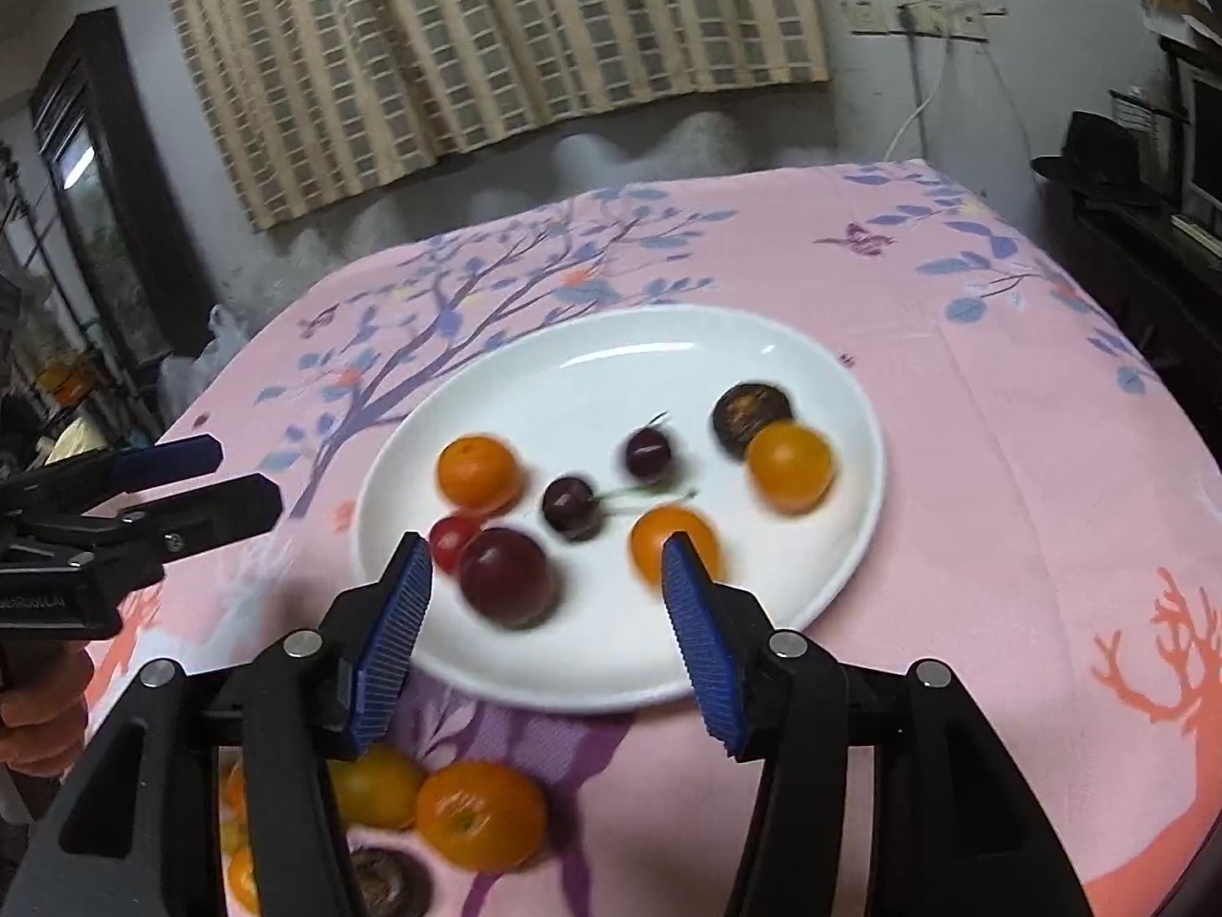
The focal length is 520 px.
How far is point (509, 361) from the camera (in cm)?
34.1
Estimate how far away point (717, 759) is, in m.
0.141
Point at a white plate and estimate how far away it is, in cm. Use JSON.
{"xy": [713, 352], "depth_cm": 29.8}
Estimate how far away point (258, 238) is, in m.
1.312
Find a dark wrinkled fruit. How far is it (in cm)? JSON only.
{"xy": [751, 415], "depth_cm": 23.0}
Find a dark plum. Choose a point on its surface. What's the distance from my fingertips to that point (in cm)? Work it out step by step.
Where the fingertips would meet: at (552, 555), depth ≈ 12.9 cm
Dark plum: at (503, 577), depth ≈ 18.9 cm
Ahead = object depth − fingertip depth = 18.9 − 12.9 = 6.0 cm
Right of the fingertips ≈ -1.8 cm
Down from the fingertips ≈ 2.6 cm
Total distance = √(ahead² + right² + down²) = √(6.0² + (-1.8)² + 2.6²) = 6.8 cm
